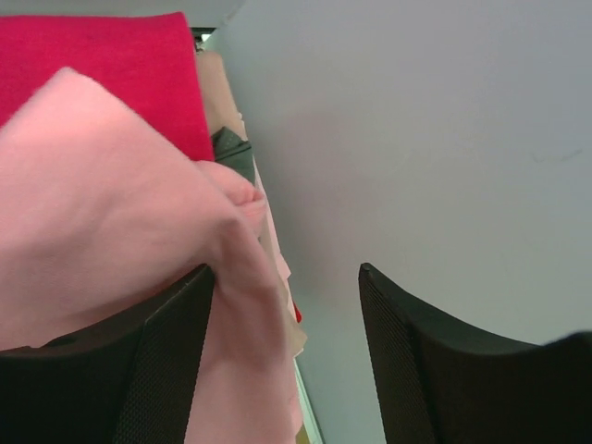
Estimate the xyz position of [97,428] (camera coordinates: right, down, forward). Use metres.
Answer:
(-0.038, 0.039, 0.068)

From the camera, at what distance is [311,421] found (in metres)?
0.310

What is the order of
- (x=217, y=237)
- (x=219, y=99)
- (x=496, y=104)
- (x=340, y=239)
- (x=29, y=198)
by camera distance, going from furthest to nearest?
(x=340, y=239) → (x=219, y=99) → (x=496, y=104) → (x=217, y=237) → (x=29, y=198)

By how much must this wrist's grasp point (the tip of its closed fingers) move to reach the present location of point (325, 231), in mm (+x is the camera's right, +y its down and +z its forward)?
(26, -14, 125)

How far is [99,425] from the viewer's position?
68 mm

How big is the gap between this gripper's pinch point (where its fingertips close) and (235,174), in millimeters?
58

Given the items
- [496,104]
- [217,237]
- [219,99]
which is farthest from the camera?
[219,99]

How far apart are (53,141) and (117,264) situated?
3.9 centimetres

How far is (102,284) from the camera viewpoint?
0.111 meters

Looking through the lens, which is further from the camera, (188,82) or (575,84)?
(188,82)

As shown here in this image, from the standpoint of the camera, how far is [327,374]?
0.314m

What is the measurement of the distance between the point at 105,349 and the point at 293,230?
23.3 centimetres

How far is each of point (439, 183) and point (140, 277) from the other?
0.155 m

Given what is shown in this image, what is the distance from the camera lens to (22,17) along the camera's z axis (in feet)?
0.510

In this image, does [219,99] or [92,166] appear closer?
[92,166]

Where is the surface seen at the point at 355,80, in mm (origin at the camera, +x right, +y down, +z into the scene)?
(34, -85, 216)

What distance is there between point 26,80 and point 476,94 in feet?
0.653

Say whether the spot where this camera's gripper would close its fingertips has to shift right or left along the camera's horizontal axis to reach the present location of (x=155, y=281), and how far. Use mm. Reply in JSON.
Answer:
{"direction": "left", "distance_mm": 42}

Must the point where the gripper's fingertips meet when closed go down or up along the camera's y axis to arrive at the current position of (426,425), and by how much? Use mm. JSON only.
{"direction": "down", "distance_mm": 22}

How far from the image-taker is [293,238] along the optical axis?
30.2cm

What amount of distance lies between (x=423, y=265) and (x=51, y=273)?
0.187 meters

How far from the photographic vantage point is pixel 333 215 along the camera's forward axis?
0.263 meters

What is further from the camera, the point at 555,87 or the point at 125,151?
the point at 555,87

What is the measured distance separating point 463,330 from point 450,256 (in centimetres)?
13.3

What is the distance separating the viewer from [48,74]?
0.509ft

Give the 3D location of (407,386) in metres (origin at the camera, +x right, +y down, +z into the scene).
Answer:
(0.026, 0.039, 0.086)

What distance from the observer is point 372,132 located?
21.8cm
